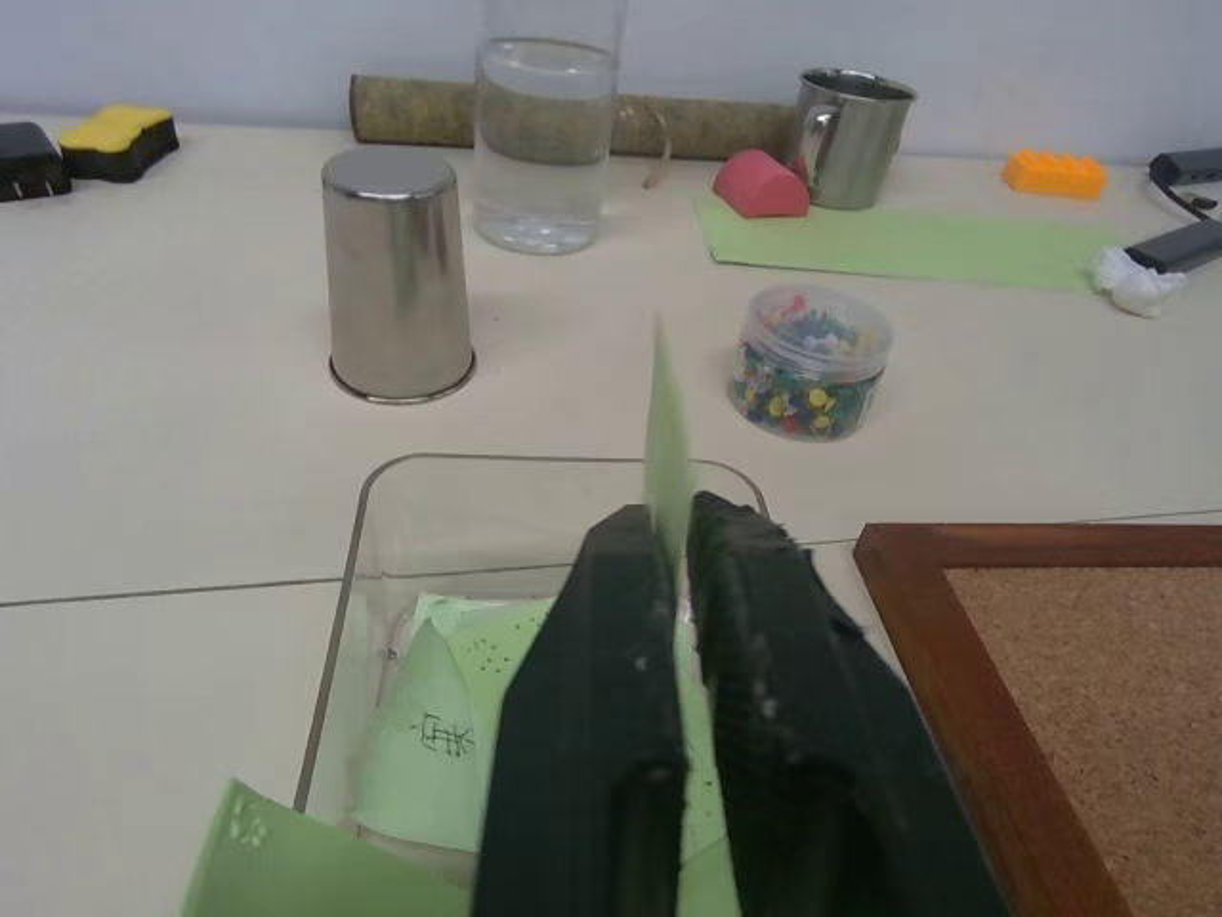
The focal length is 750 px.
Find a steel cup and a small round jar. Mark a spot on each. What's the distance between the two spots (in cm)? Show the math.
Steel cup: at (396, 274), depth ≈ 27.7 cm
Small round jar: at (812, 362), depth ≈ 29.8 cm
Offset across the image ≈ 16.3 cm
Depth offset = 29.8 - 27.7 = 2.1 cm
Straight-line distance = √(offset across the image² + depth offset²) = √(16.3² + 2.1²) = 16.4 cm
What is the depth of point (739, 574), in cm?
7.3
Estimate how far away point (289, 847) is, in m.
0.125
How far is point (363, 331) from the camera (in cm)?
29.1
